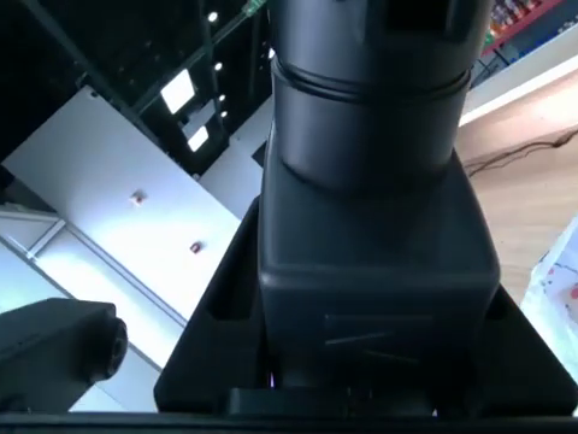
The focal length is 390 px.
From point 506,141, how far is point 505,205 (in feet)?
0.89

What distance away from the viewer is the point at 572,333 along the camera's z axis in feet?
1.22

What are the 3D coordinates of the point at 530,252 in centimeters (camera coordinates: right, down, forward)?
(39.1, 5.8, 60.7)

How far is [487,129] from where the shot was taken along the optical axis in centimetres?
99.7

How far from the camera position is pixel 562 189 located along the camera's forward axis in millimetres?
660

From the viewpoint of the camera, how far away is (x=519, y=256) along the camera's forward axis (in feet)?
2.04

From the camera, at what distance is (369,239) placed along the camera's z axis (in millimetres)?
65

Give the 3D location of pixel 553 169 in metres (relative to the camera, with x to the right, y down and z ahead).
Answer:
(0.525, -0.094, 0.740)

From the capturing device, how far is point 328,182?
0.232 ft

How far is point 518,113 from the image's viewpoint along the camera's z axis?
34.35 inches

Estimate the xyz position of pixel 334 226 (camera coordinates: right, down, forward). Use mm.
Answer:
(8, 2, 67)

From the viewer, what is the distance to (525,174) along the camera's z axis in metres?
0.82

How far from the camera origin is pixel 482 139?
3.412 feet
